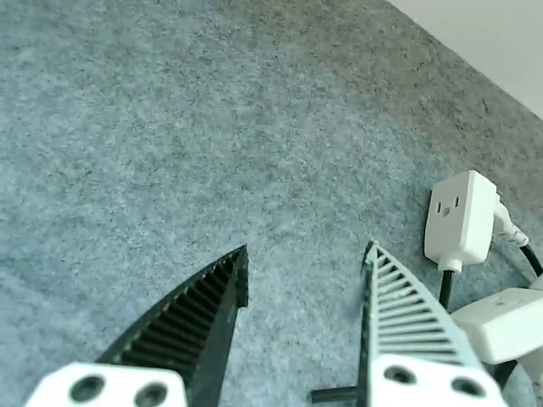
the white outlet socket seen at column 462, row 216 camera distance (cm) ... 20.8
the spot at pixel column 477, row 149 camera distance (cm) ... 28.2
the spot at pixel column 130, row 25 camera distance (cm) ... 22.3
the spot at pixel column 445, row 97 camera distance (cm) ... 29.5
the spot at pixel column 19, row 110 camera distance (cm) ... 18.0
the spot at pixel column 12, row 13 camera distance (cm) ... 20.0
